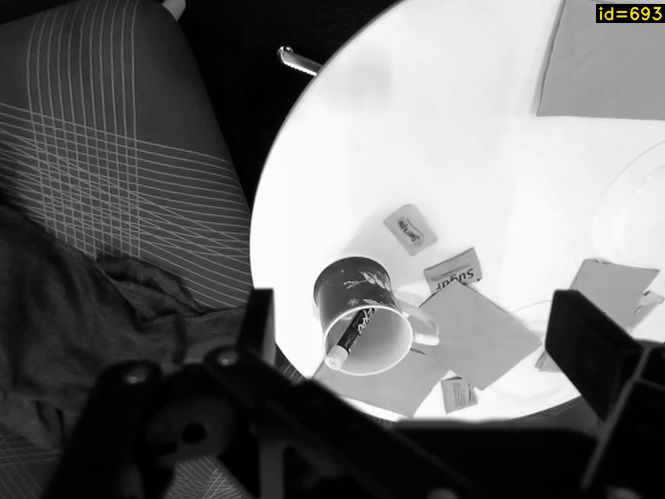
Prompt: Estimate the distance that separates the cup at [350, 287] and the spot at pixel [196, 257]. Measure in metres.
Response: 0.416 metres

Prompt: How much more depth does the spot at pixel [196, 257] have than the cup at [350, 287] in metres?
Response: 0.332 metres

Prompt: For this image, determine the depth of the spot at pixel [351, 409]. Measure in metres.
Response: 0.091 metres

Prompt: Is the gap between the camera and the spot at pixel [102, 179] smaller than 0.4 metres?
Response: no

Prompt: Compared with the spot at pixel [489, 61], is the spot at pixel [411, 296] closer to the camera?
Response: no

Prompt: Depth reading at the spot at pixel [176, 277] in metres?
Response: 0.868 metres

